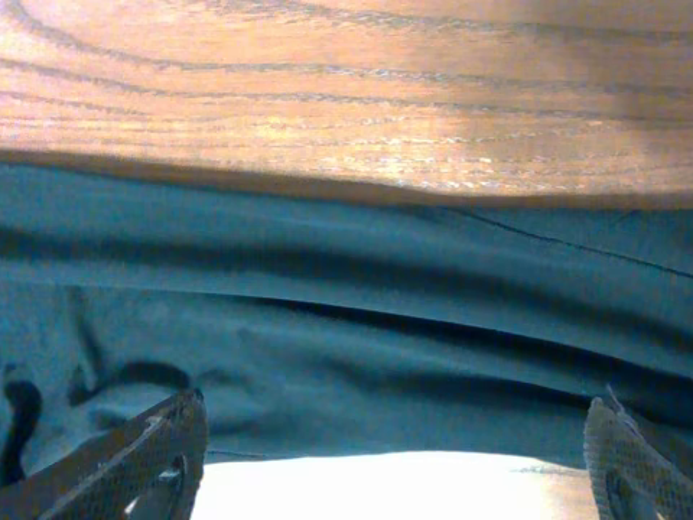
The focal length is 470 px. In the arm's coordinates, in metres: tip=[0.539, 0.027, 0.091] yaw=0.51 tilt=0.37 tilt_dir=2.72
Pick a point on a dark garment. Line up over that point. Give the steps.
Dark garment: pixel (374, 330)
Spot straight below the gripper: (453, 313)
Gap right in the picture: about -0.033 m
Gap up in the picture: about -0.010 m
Picture right, in the arm's axes = (cos(yaw), sin(yaw)) = (cos(0.51), sin(0.51)) = (0.873, 0.488)
Picture up, in the arm's axes = (-sin(yaw), cos(yaw)) = (-0.488, 0.873)
Move = gap right * picture right + gap up * picture up = -0.033 * (0.873, 0.488) + (-0.010) * (-0.488, 0.873) = (-0.024, -0.025) m
Goal = tip + move = (0.539, 0.027) + (-0.024, -0.025) = (0.515, 0.002) m
Length of the move = sqrt((-0.024)^2 + (-0.025)^2) = 0.035 m
Already lined up (within 0.02 m)? 0.035 >= 0.02, so no
